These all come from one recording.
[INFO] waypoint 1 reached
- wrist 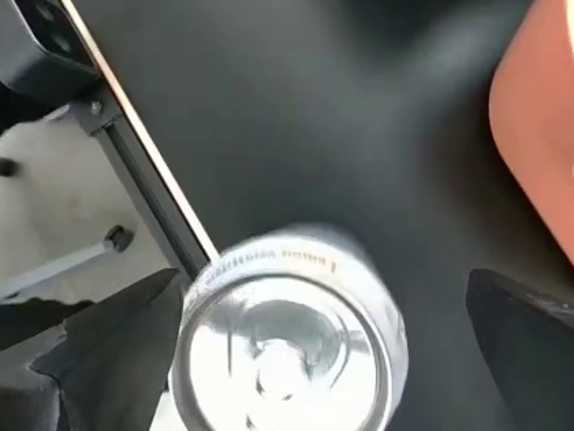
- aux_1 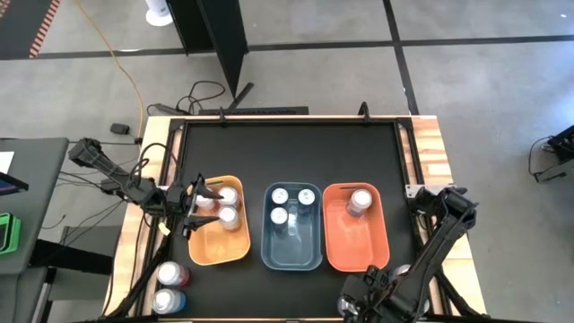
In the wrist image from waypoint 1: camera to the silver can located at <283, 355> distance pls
approximately 3.8in
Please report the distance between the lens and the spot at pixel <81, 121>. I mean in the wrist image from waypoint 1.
approximately 9.5in
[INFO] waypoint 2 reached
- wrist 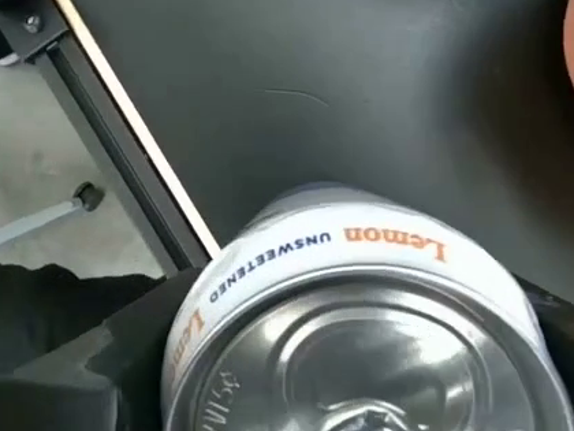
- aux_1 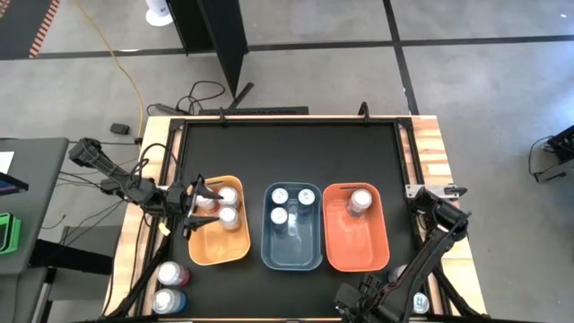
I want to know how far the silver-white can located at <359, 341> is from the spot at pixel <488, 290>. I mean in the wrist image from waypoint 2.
approximately 0.8in
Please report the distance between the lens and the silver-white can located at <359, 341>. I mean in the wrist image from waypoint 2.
approximately 2.6in
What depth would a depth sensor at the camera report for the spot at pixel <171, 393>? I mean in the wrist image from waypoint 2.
approximately 2.7in
